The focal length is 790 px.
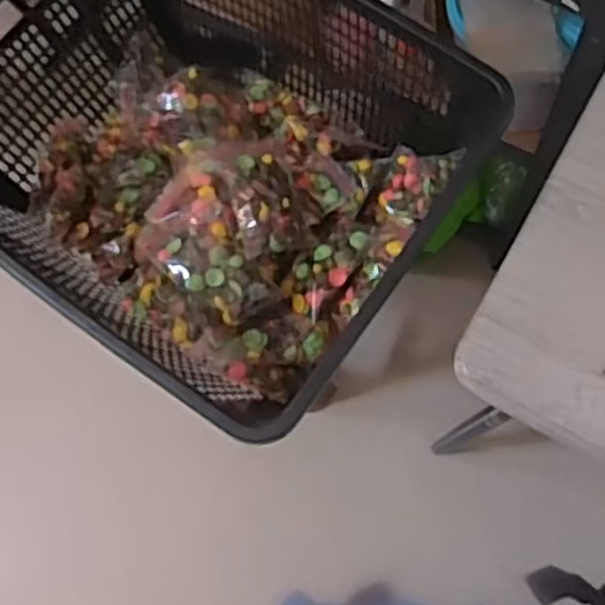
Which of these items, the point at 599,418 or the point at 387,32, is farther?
the point at 387,32

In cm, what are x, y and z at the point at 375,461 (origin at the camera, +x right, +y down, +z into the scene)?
(13.4, 28.2, 147.8)

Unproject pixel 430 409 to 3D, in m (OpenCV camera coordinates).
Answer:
(0.228, 0.187, 1.428)

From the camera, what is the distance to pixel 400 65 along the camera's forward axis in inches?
33.01

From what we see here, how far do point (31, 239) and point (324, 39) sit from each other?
409 mm

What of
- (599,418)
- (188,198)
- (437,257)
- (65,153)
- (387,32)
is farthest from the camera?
(437,257)

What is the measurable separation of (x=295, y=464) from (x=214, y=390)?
71.9 cm

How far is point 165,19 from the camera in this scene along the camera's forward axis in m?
1.050

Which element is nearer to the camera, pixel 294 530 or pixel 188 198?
pixel 188 198

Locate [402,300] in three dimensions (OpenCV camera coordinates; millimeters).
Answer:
(177, -5, 1393)

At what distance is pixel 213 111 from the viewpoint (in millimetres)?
1003

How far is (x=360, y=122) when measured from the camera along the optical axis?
3.275 ft

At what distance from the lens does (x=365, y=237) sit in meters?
0.889

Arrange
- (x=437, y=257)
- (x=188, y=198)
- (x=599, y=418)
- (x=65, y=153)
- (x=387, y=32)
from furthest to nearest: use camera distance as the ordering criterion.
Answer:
(x=437, y=257) → (x=65, y=153) → (x=188, y=198) → (x=387, y=32) → (x=599, y=418)

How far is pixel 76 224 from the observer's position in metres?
0.951

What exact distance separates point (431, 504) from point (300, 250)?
0.746 meters

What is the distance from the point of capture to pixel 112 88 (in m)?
1.055

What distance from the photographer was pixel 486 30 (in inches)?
34.64

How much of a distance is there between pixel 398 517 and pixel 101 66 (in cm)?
94.5

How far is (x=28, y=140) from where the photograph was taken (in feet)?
3.323

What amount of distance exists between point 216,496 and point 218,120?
105.3cm

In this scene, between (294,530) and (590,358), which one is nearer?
(590,358)

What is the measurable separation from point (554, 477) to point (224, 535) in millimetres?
781
